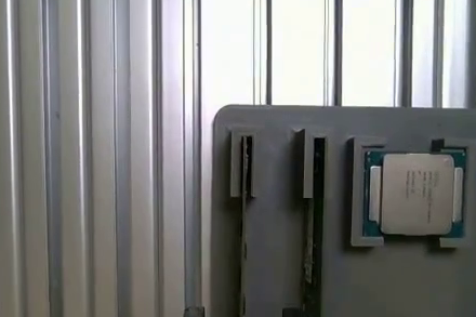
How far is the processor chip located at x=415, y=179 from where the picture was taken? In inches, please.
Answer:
The depth is 8.7in.
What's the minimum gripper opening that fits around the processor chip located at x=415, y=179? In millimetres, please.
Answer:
I'd say 38mm.
